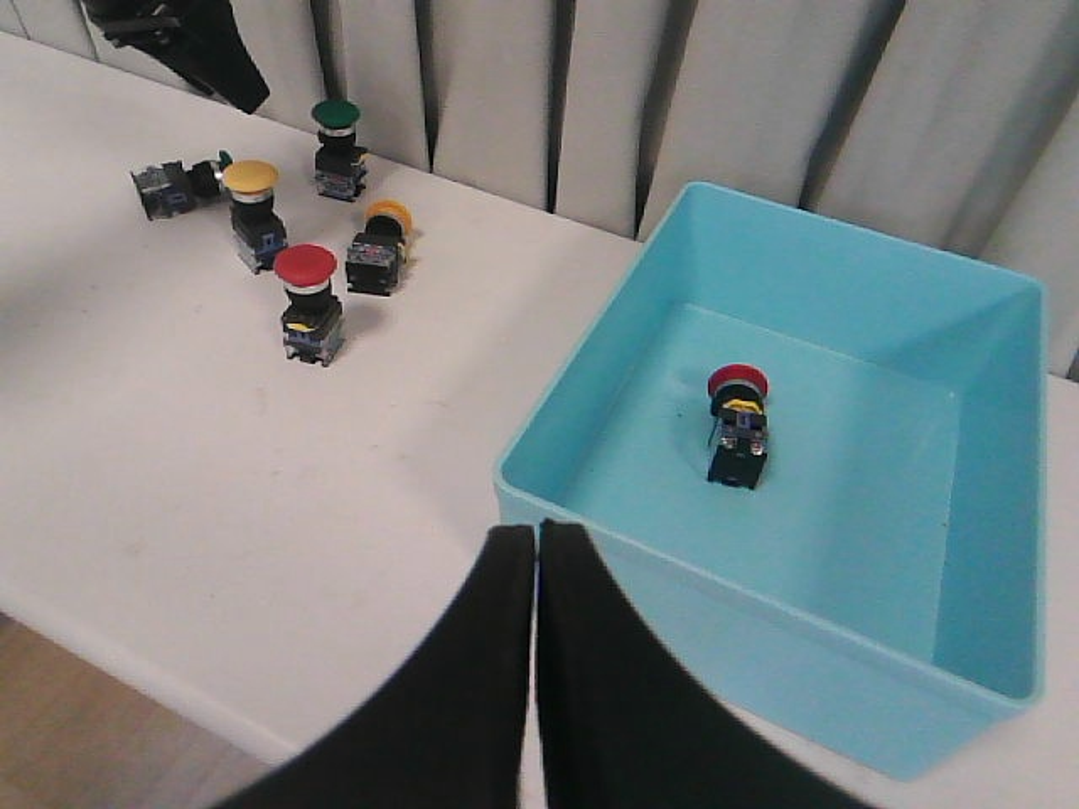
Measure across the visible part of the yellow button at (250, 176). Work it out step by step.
True size ≈ 3.6 cm
Opposite edges: (223, 176), (277, 176)
Size in pixels = 277 − 223 = 54 px
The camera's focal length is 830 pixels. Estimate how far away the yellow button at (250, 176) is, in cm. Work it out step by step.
Depth = focal length × true size / size in pixels = 830 × 3.6 / 54 = 55.3 cm
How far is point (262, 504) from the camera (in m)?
0.477
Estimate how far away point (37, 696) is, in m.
1.101
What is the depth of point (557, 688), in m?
0.084
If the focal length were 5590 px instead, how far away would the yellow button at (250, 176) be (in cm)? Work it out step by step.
Depth = focal length × true size / size in pixels = 5590 × 3.6 / 54 = 372.7 cm
